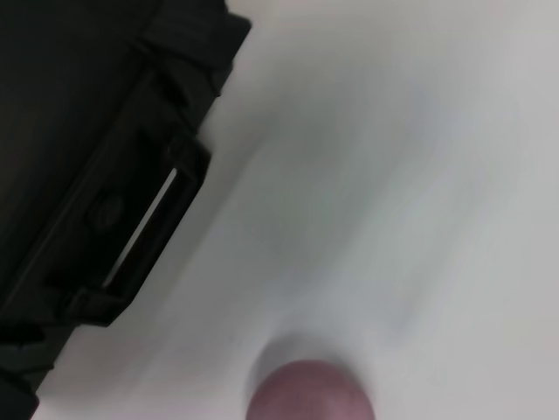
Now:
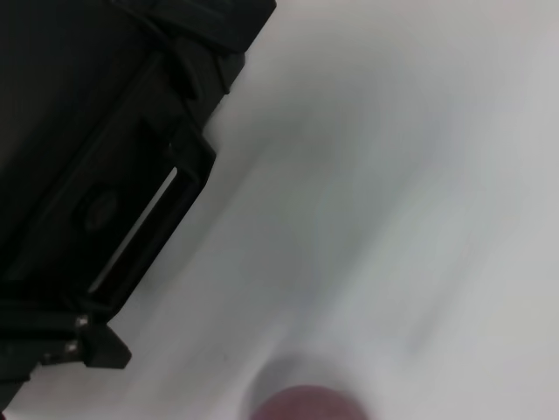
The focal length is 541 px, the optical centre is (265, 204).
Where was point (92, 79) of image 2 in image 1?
[93, 98]
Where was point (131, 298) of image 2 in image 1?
[142, 290]
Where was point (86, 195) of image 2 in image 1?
[95, 200]
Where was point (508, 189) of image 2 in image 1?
[484, 169]
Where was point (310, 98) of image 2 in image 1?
[296, 95]
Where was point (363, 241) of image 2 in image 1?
[352, 226]
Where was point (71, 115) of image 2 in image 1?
[77, 132]
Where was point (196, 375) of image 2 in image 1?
[206, 356]
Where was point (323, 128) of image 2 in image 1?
[309, 122]
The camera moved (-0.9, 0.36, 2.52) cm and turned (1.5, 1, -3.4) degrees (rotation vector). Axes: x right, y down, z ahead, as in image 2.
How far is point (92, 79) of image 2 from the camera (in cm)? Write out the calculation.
Match in image 1: (93, 98)
Lens distortion: small
Corrected for the turn = (93, 98) rotated by (-1.5, -1, 3.4) degrees = (90, 102)
Shift in y = 102 - 79 = 23 px
Pixels from centre = 102 - 204 = -102 px
Depth = (focal length * move down - pixels from centre * move ahead) / shift = (541 * 0.36 - (-102) * 2.52) / 23 = (194.76 - (-257.04)) / 23 = 451.8 / 23 = 19.6 cm
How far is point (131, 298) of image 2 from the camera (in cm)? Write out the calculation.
Match in image 1: (142, 290)
Lens distortion: small
Corrected for the turn = (142, 290) rotated by (-1.5, -1, 3.4) degrees = (126, 297)
Shift in x = 126 - 131 = -5 px, too small to triangulate
Depth by eye: about 29.4 cm
